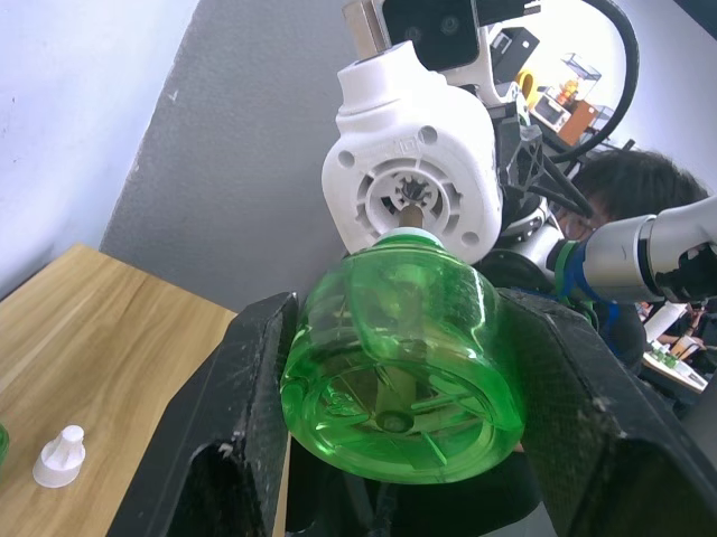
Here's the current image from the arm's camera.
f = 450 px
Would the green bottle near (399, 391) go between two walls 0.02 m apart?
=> no
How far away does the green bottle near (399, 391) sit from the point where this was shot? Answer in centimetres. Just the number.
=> 7.8
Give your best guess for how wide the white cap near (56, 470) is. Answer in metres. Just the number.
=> 0.025
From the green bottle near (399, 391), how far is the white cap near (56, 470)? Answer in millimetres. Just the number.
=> 303
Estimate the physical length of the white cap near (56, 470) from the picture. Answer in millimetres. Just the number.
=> 44
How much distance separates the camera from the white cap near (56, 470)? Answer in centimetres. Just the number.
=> 28.0
